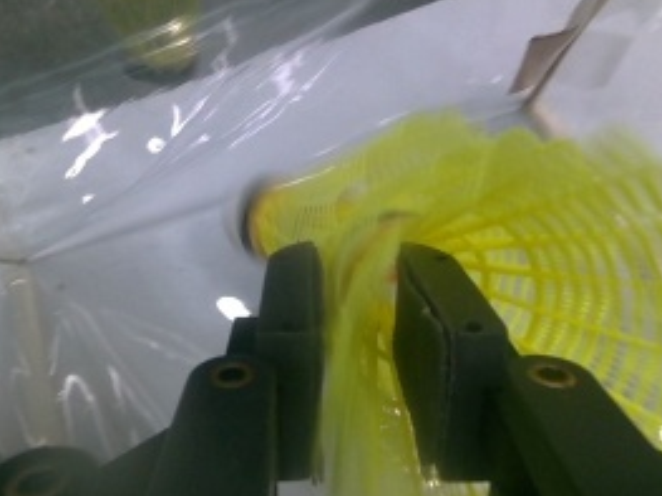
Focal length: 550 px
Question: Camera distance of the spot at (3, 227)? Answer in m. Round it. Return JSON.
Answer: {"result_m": 0.23}

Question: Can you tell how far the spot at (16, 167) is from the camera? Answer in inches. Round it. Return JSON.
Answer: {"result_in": 9}

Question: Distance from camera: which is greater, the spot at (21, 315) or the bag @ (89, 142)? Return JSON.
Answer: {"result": "bag @ (89, 142)"}

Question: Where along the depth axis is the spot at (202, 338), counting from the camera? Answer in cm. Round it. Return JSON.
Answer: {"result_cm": 21}

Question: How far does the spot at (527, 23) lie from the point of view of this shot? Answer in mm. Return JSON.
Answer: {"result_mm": 287}

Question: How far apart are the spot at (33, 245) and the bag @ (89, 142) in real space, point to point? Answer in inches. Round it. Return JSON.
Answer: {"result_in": 2}

